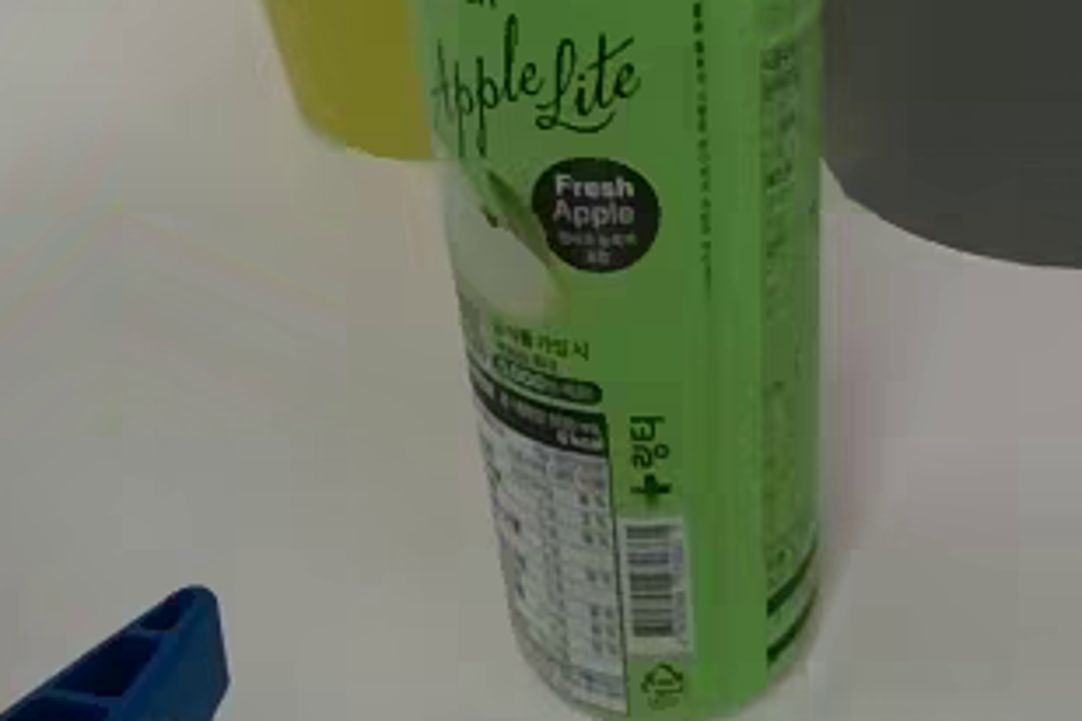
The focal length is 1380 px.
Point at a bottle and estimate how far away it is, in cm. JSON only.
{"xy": [618, 148], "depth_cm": 19.5}
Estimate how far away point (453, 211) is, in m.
0.217
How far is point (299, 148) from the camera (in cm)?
48.0
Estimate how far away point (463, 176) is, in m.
0.207
